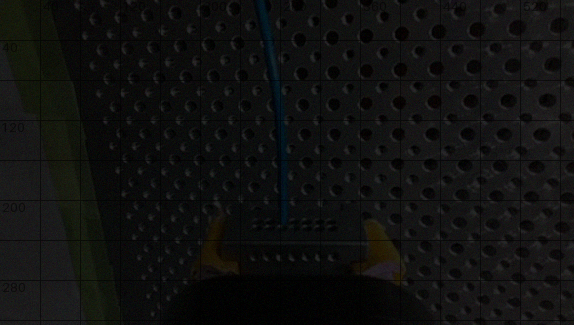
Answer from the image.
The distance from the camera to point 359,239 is 12.4 cm.
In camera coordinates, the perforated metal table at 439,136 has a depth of 25.4 cm.
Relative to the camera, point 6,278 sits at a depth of 42.4 cm.
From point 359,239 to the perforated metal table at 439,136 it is 15.5 cm.
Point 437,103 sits 24.9 cm from the camera.
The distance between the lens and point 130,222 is 33.9 cm.
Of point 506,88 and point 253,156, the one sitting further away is point 253,156.
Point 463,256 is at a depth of 28.1 cm.
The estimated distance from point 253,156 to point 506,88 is 16.3 cm.
